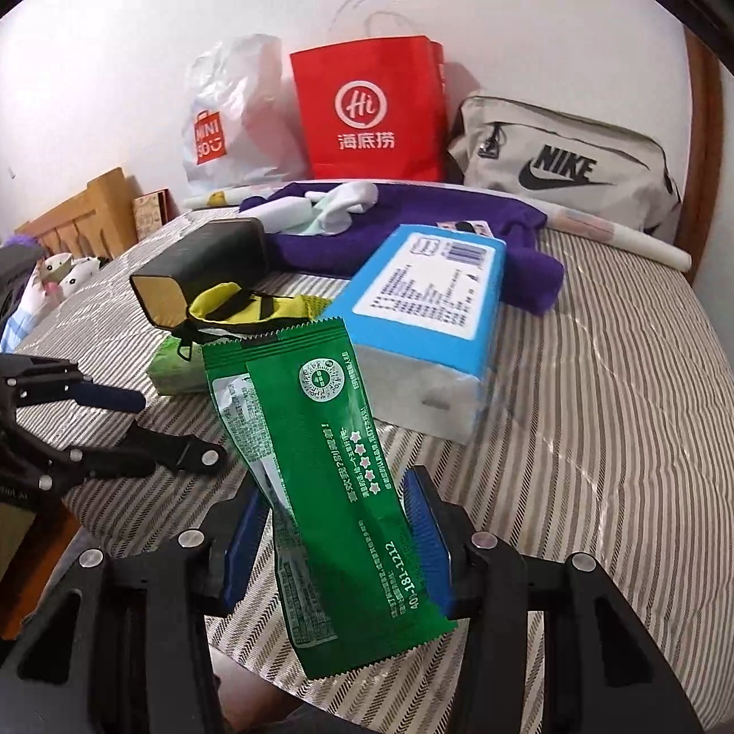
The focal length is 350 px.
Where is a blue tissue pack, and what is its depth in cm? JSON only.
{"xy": [416, 311], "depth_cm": 17.5}
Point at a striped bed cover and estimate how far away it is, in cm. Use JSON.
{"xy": [611, 444], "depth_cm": 16.7}
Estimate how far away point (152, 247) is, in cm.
50.8
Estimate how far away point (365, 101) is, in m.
0.407
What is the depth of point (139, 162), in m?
0.772
